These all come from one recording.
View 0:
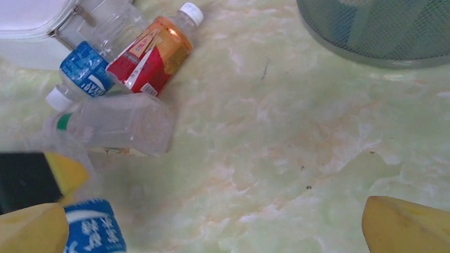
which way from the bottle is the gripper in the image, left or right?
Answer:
right
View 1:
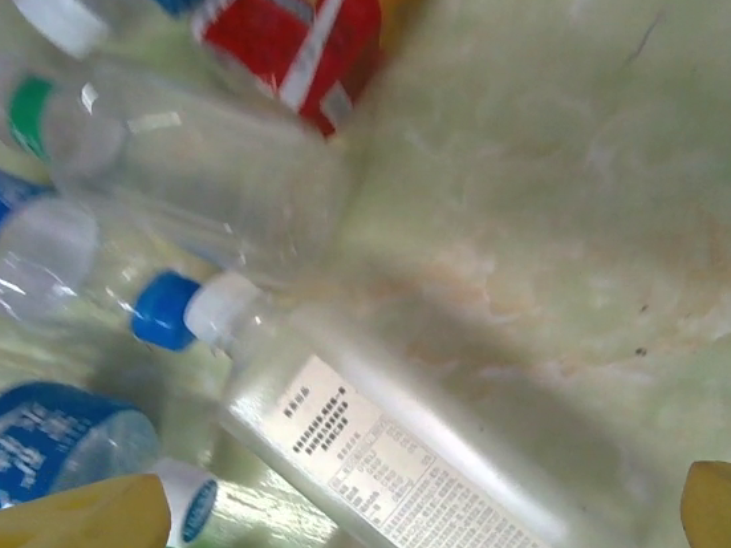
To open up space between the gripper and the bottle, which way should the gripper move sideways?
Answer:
left
